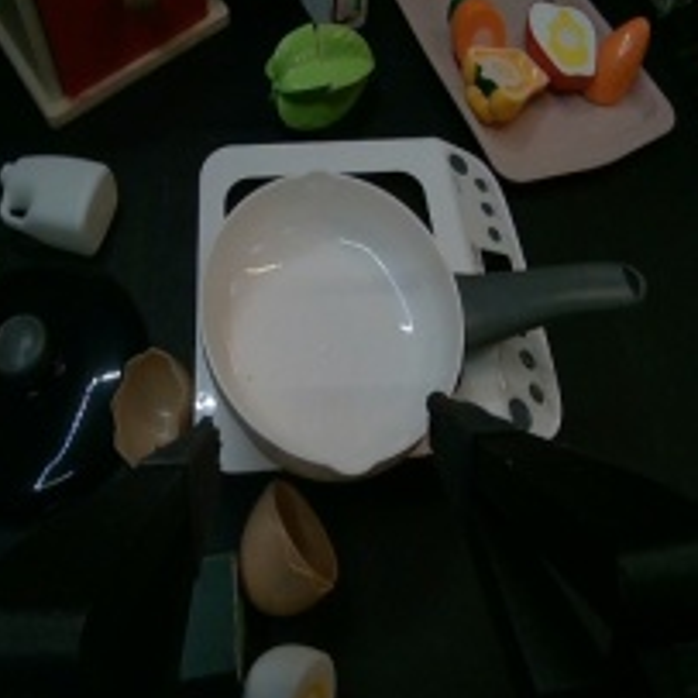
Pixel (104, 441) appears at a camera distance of 31.1 cm.
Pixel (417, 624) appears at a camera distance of 30.6 cm.
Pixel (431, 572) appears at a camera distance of 31.7 cm.
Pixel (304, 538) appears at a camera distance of 28.5 cm.
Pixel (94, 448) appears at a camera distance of 30.8 cm.
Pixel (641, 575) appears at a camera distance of 5.7 cm.
